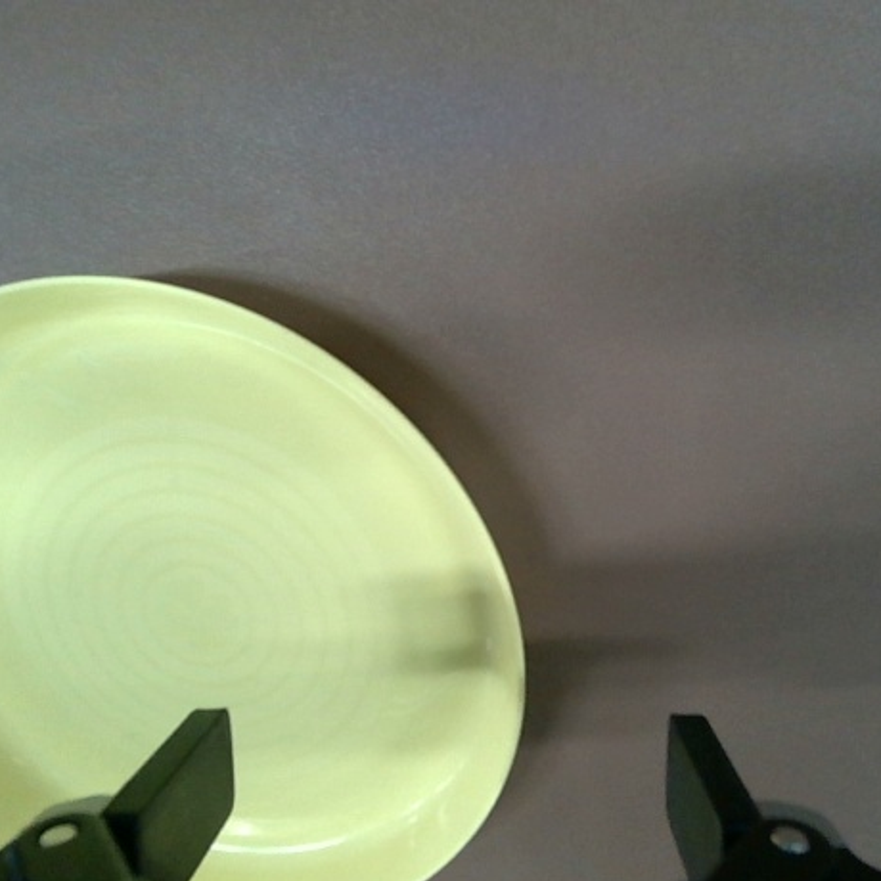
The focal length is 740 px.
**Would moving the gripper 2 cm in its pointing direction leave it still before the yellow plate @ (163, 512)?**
yep

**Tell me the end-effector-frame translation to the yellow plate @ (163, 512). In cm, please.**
The hand-frame displacement from the fingertips to the yellow plate @ (163, 512) is 7.7 cm left, 4.4 cm up and 3.1 cm forward.

